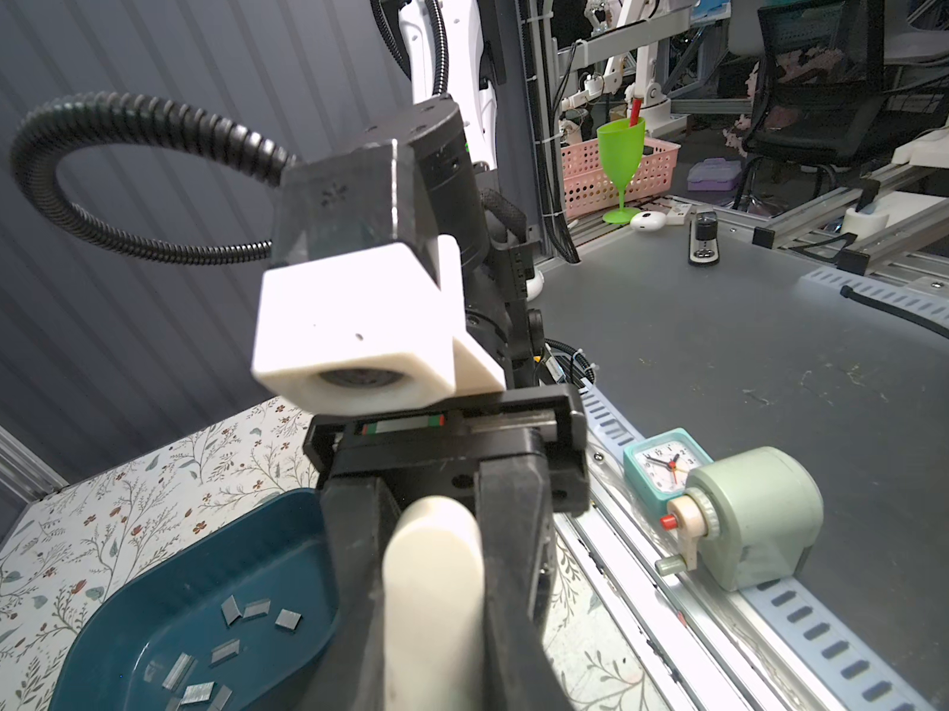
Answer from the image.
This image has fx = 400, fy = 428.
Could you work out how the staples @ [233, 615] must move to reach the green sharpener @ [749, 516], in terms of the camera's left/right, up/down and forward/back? Right: 15.8 inches; up: 5.5 inches; back: 5.3 inches
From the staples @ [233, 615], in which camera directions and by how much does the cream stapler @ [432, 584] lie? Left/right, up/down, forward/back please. Right: 7.7 inches; up: 7.6 inches; back: 12.1 inches
